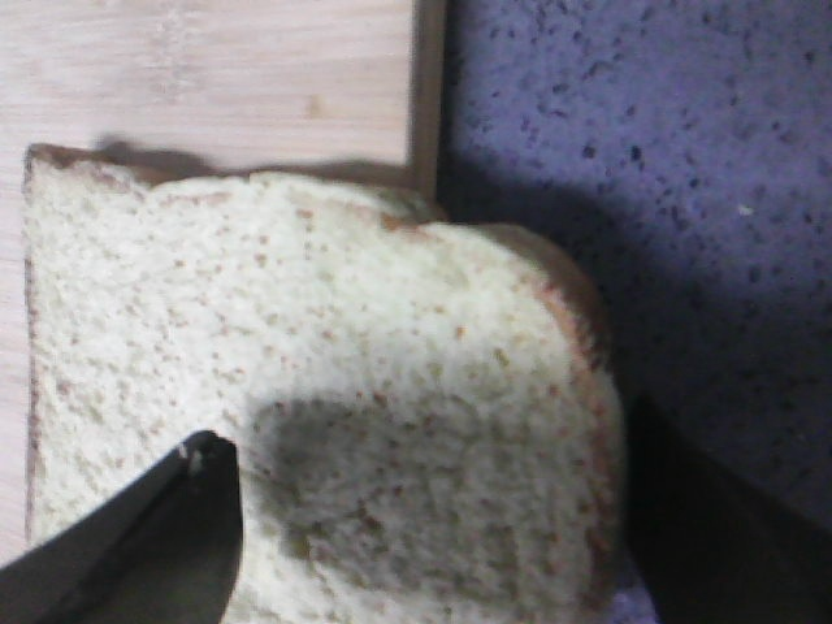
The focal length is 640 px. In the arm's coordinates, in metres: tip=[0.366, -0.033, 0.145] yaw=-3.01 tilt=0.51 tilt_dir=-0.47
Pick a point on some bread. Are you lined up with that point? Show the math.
Bread: pixel (399, 364)
Spot straight below the gripper: (428, 472)
Error right in the picture: about -0.004 m
Error up in the picture: about 0.020 m
Picture right, in the arm's axes = (cos(yaw), sin(yaw)) = (cos(-3.01), sin(-3.01)) = (-0.991, -0.131)
Picture up, in the arm's axes = (-sin(yaw), cos(yaw)) = (0.131, -0.991)
Move = error right * picture right + error up * picture up = -0.004 * (-0.991, -0.131) + 0.020 * (0.131, -0.991) = (0.007, -0.019) m
Goal = tip + move = (0.366, -0.033) + (0.007, -0.019) = (0.373, -0.052) m
Length of the move = sqrt(0.007^2 + (-0.019)^2) = 0.02025 m
Lined up (within 0.02 m)? 0.02025 >= 0.02, so no
